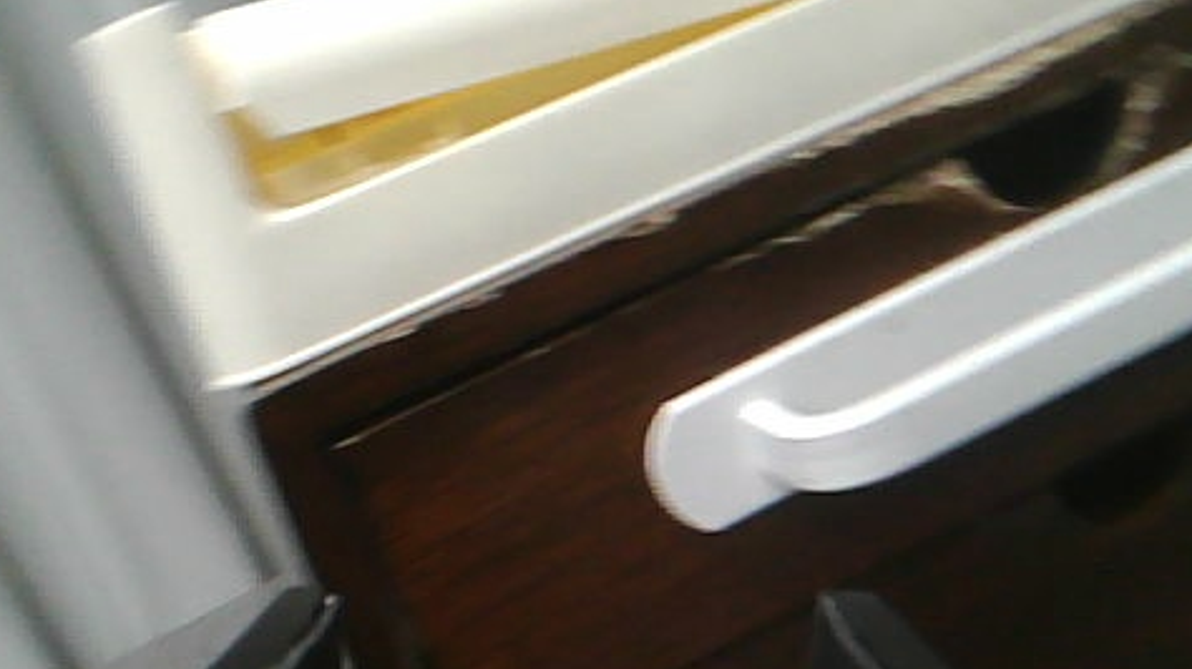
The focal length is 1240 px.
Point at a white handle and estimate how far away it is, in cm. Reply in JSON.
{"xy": [1155, 255], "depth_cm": 25.7}
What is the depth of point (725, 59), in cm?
25.1
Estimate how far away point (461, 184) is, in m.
0.245
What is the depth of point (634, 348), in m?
0.251
